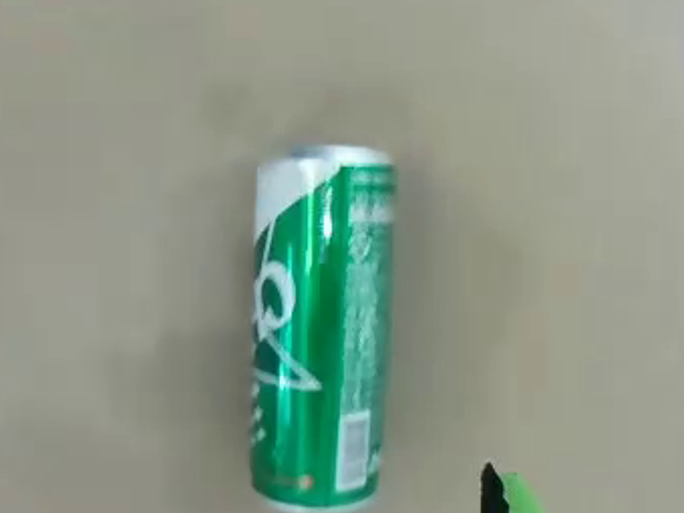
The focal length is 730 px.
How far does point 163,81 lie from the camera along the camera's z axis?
25.0cm

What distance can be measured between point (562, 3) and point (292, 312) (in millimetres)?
186

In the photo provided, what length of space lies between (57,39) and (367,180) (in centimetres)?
12.0

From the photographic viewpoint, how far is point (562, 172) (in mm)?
304

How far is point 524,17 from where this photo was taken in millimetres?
294

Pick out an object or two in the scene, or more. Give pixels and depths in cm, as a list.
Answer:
- can [322, 332]: 22.7 cm

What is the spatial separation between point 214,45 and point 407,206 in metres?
0.10

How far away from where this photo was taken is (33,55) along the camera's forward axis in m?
0.23

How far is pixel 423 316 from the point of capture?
0.29 metres

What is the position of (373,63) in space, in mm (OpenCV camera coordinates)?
(13, -74, 275)

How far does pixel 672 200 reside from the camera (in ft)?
1.06

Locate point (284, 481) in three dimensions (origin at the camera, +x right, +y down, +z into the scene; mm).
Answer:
(-18, 75, 236)

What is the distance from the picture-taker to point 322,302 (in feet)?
0.74

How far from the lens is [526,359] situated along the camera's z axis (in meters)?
0.30

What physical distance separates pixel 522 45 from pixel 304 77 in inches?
3.81
